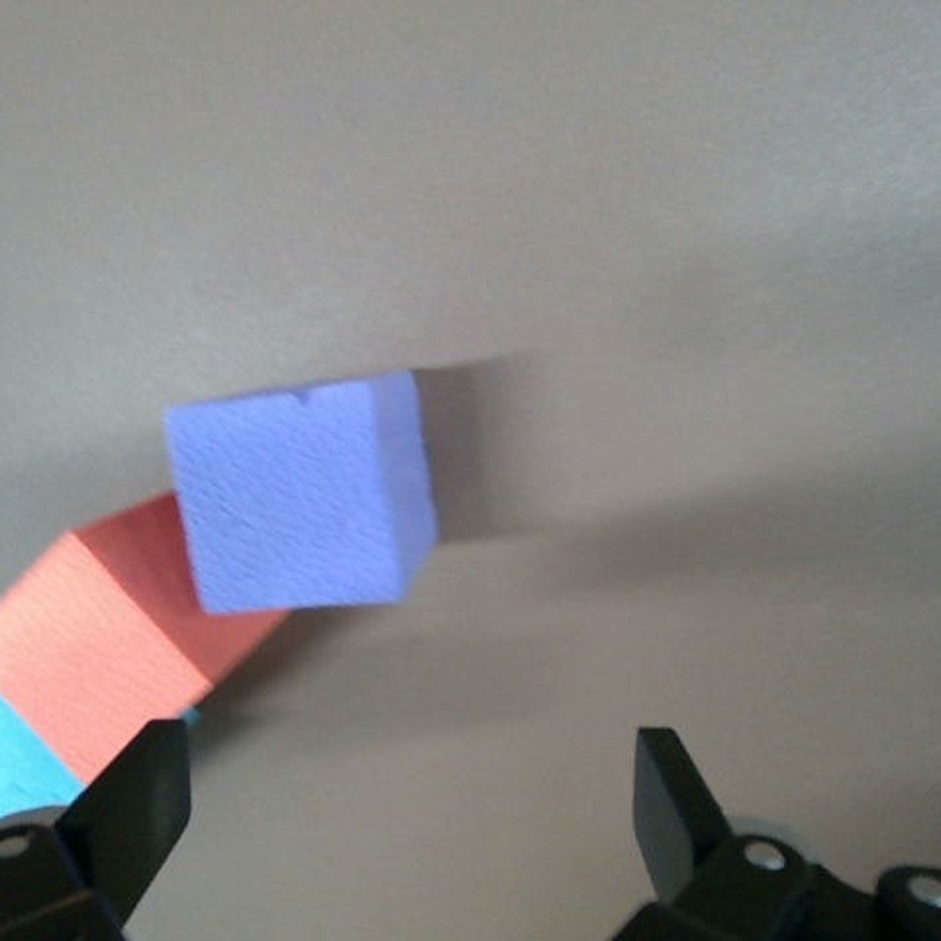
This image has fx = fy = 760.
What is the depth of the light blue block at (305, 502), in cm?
20.4
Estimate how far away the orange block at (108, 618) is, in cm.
21.7
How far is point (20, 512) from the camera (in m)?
0.285
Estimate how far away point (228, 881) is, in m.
0.305
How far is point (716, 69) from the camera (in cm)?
22.0
